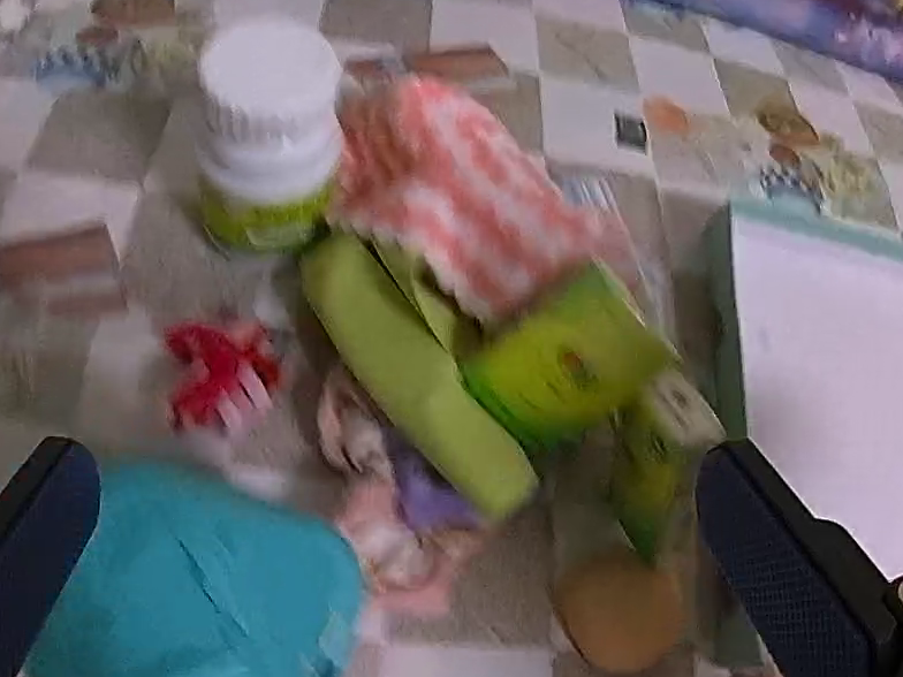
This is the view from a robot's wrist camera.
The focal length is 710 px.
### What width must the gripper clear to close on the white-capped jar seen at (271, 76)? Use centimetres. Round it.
5 centimetres

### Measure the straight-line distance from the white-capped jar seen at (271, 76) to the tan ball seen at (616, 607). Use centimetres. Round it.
24 centimetres

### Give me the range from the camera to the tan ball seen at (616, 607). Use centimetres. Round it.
24 centimetres

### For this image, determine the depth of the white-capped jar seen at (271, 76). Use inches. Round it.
9 inches

